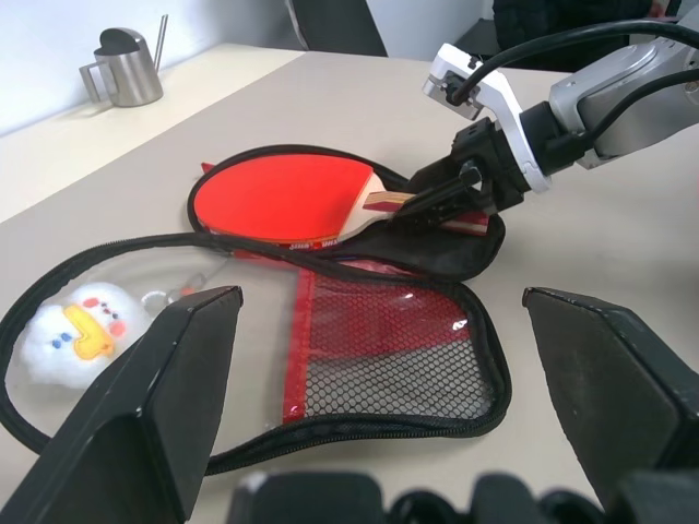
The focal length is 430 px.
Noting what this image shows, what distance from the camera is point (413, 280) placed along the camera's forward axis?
0.292 metres

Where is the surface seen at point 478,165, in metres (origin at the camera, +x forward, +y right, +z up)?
(0.283, 0.088, 0.068)

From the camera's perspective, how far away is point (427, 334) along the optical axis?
0.865ft

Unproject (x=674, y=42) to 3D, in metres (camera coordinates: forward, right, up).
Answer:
(0.224, 0.177, 0.122)

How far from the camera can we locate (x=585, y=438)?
0.076 meters

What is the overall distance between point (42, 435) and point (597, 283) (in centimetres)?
34.5

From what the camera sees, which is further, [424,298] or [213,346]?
[424,298]

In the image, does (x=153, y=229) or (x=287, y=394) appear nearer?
(x=287, y=394)

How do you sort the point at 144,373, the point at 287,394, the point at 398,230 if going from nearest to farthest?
the point at 144,373 < the point at 287,394 < the point at 398,230

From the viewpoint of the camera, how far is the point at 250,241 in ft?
1.060

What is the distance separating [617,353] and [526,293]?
0.122 ft

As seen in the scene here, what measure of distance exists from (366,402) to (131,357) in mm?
178

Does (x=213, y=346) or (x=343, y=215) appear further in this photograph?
(x=343, y=215)

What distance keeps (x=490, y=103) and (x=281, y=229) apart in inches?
6.99

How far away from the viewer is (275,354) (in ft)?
0.855

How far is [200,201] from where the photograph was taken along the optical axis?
0.380 meters

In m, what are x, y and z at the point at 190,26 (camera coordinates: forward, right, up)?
(0.784, -0.289, 0.449)

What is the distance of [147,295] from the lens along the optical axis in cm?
30.4

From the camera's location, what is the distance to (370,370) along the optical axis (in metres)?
0.246

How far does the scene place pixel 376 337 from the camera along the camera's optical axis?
26.5 centimetres

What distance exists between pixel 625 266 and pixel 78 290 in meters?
0.363

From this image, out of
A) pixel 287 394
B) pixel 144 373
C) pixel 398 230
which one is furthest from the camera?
pixel 398 230

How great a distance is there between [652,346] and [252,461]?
0.573ft
